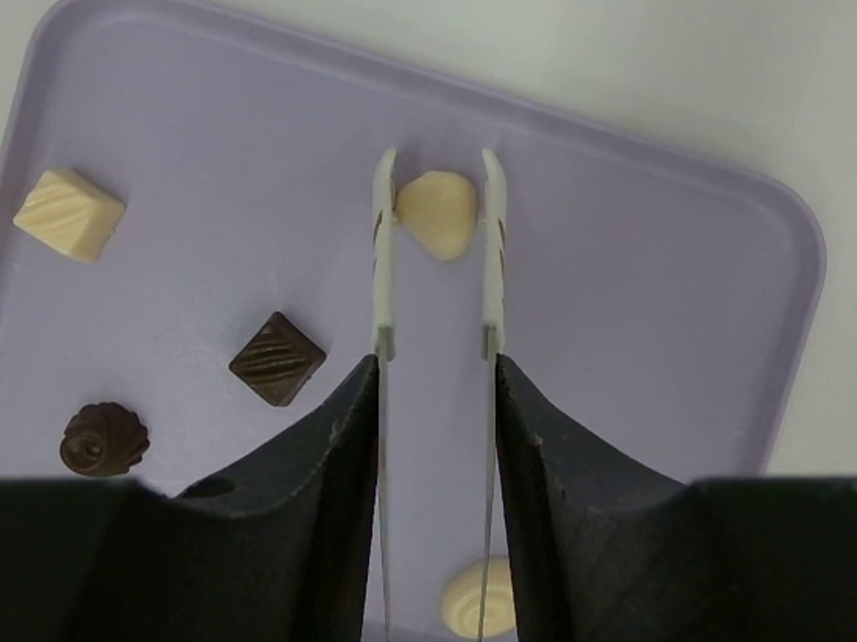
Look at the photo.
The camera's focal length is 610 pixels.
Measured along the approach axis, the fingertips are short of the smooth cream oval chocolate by 8.4 cm.
